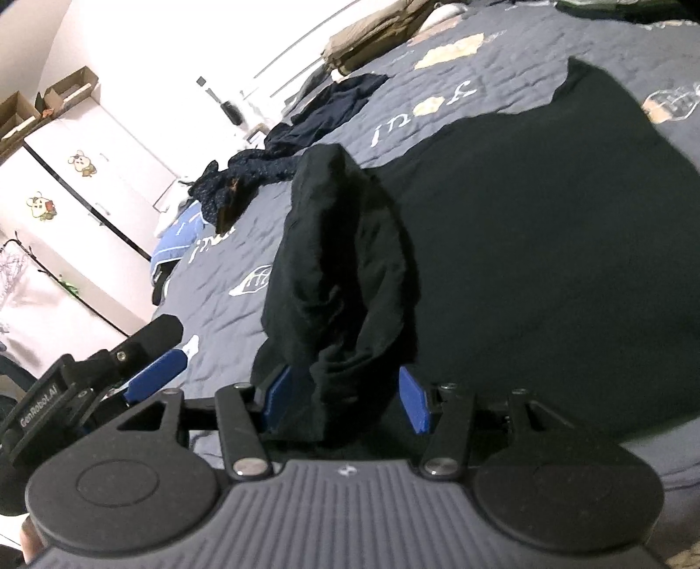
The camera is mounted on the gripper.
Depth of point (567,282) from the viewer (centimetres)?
approx. 15.3 cm
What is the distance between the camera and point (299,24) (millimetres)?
approx. 1301 mm
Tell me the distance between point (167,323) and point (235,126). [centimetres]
approx. 218.9 cm
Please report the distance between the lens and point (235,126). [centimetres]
approx. 190.4 cm
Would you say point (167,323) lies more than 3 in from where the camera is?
yes
